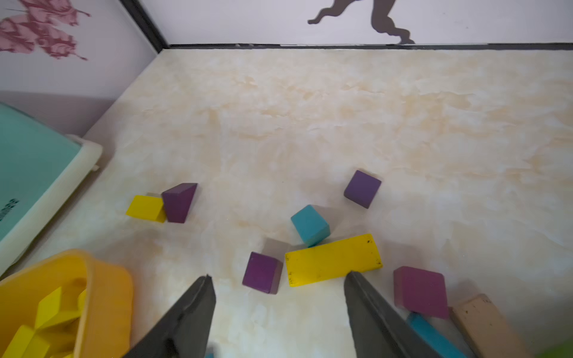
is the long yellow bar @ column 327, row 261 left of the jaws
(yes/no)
no
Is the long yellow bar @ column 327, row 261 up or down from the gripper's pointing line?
down
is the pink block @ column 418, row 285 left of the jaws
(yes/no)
no
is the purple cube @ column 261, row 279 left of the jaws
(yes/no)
yes
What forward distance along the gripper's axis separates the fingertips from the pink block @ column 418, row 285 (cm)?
4.4 centimeters
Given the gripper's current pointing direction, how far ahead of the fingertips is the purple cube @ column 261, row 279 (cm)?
6.6 centimeters
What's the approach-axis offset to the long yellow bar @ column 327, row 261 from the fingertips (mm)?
78 millimeters
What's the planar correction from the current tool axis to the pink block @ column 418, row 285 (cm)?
right: 11.1 centimeters / down: 6.0 centimeters
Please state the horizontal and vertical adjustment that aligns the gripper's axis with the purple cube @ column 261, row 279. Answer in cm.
left: 1.8 centimeters / down: 8.3 centimeters
